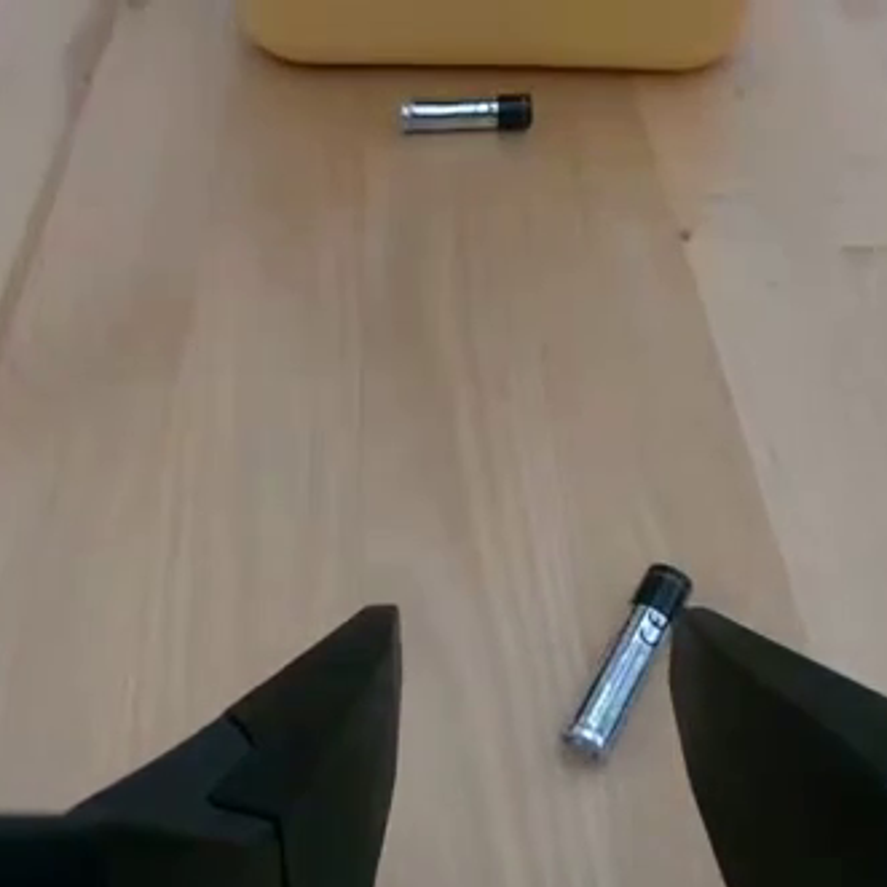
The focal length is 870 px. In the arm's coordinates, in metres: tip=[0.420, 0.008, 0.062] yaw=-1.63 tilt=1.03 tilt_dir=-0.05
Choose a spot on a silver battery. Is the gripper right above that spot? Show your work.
Silver battery: pixel (625, 665)
Going straight down, the gripper lands at: (524, 807)
Offset right in the image ≈ 0.020 m
Offset up in the image ≈ 0.026 m
Image right, in the arm's axes = (cos(yaw), sin(yaw)) = (cos(-1.63), sin(-1.63)) = (-0.059, -0.998)
Image up, in the arm's axes = (-sin(yaw), cos(yaw)) = (0.998, -0.059)
Move = offset right × image right + offset up × image up = 0.020 × (-0.059, -0.998) + 0.026 × (0.998, -0.059) = (0.025, -0.021) m
New position = tip + move = (0.420, 0.008) + (0.025, -0.021) = (0.445, -0.013) m
Distance to move = √(0.025² + (-0.021)²) = 0.033 m
Lined up (within 0.02 m)? 0.033 ≥ 0.02, so no
